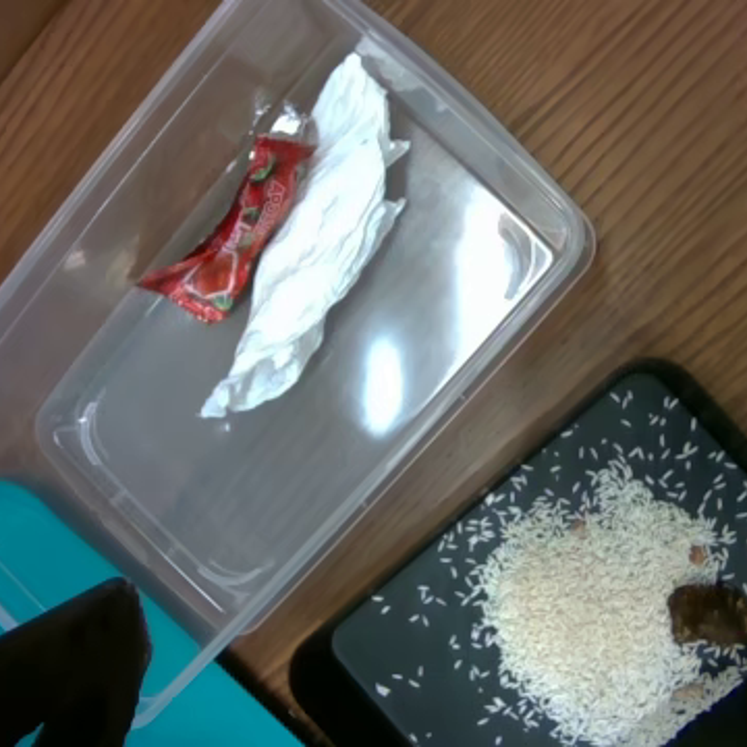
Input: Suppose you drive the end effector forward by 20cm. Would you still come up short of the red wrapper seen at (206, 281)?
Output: Yes
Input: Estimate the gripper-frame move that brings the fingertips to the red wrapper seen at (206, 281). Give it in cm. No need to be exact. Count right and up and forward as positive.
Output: -15, -4, 29
